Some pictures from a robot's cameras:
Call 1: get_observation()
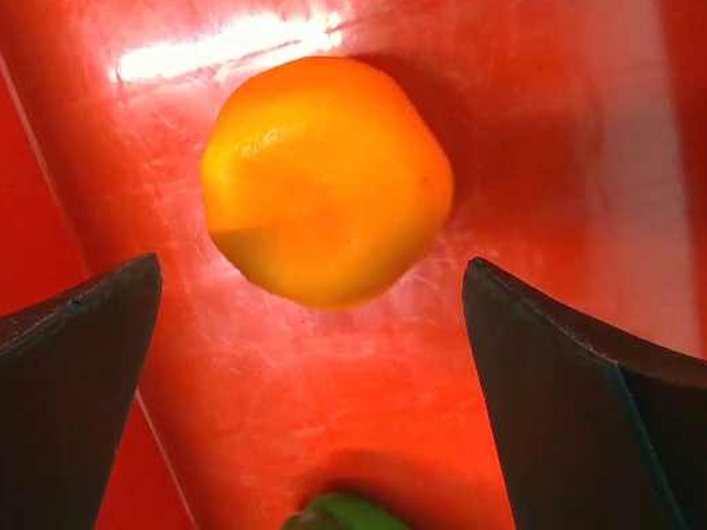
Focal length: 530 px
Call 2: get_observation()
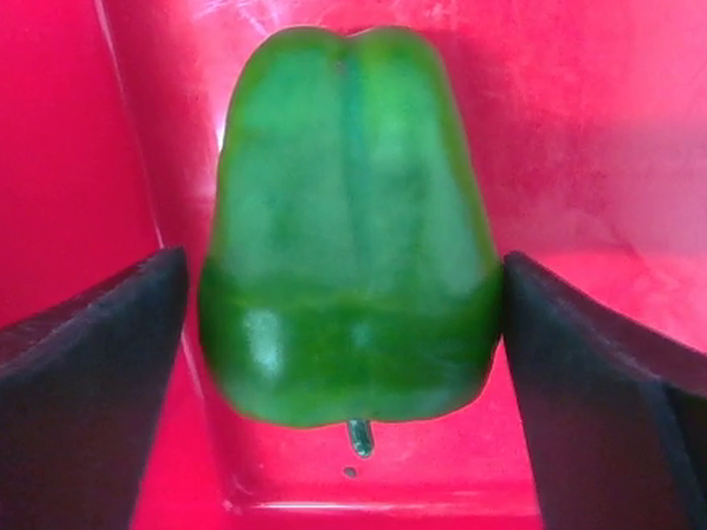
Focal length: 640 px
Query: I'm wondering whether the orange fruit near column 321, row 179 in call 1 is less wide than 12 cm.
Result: yes
